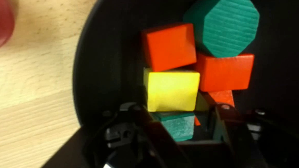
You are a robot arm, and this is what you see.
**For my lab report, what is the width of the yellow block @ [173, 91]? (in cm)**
3.8

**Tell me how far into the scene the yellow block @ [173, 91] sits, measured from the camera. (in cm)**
13.8

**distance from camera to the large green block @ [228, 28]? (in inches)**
4.5

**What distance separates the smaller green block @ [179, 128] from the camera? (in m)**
0.143

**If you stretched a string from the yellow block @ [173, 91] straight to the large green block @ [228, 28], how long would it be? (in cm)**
5.3

